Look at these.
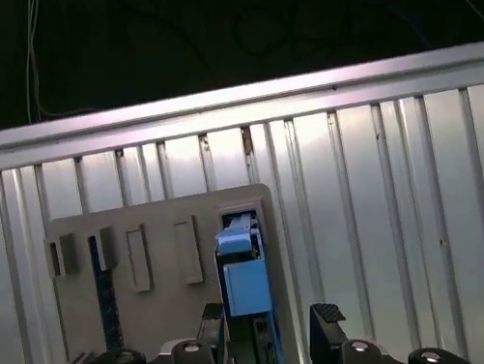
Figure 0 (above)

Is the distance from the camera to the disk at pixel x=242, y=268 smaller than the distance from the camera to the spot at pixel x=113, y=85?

Yes

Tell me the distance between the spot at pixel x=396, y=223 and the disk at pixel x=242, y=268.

20.9 cm

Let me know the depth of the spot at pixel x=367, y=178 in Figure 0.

34.7 cm

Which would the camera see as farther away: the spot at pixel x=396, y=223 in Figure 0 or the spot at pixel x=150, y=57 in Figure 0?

The spot at pixel x=150, y=57 in Figure 0

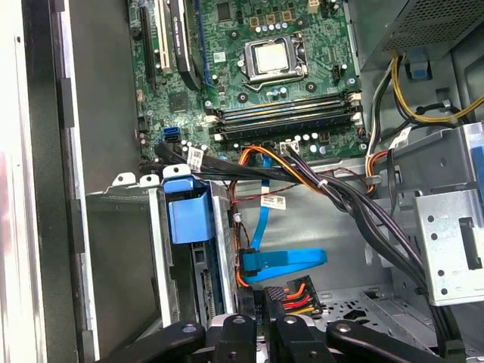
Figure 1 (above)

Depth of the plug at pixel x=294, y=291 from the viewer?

18.5 cm

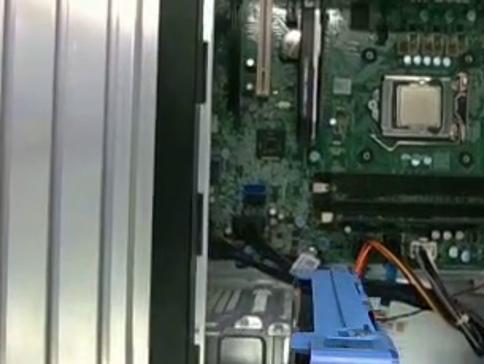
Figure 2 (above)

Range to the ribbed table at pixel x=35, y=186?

50.3 cm

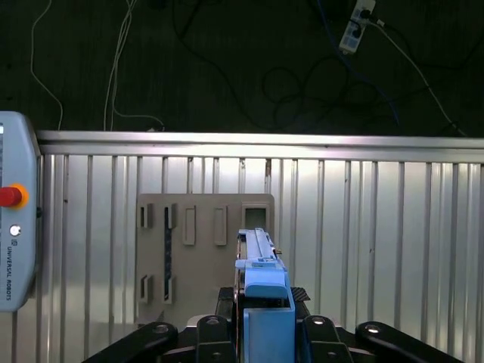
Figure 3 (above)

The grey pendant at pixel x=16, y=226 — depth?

43.2 cm

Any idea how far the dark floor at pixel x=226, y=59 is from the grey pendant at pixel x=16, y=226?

109.1 cm

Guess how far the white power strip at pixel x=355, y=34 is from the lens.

125.1 cm

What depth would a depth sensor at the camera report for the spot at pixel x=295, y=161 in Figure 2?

46.9 cm

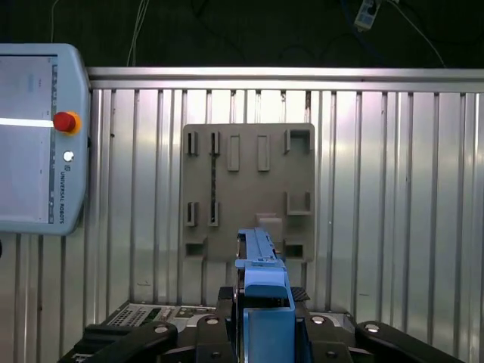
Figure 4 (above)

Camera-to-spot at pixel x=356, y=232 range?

47.0 cm

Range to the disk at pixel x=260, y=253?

18.1 cm

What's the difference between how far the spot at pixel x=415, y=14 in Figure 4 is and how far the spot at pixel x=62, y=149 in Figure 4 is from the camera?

82.1 cm

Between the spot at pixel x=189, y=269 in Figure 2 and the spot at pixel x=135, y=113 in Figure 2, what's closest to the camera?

The spot at pixel x=189, y=269 in Figure 2

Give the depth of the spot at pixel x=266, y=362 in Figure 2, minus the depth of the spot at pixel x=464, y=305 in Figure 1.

30.1 cm

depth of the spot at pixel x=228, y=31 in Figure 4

132.4 cm

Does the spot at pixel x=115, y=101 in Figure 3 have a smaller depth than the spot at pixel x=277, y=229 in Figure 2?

No

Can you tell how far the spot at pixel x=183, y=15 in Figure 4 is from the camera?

134.0 cm

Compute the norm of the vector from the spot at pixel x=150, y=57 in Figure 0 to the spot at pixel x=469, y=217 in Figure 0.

107.5 cm

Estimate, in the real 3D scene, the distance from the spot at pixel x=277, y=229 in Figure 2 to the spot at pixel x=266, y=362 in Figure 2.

10.6 cm

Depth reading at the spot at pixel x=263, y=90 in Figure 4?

48.1 cm

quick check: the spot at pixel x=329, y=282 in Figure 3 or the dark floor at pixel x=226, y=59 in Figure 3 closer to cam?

The spot at pixel x=329, y=282 in Figure 3

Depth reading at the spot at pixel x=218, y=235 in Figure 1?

19.2 cm

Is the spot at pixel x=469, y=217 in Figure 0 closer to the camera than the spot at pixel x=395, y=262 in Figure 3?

Yes

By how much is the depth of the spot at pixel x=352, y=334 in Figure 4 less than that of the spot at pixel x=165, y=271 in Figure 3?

31.6 cm

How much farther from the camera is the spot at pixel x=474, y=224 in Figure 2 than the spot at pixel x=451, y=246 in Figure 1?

29.0 cm

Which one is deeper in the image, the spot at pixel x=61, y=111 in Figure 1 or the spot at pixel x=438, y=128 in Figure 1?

The spot at pixel x=438, y=128 in Figure 1

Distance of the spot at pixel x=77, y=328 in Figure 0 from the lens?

35.5 cm

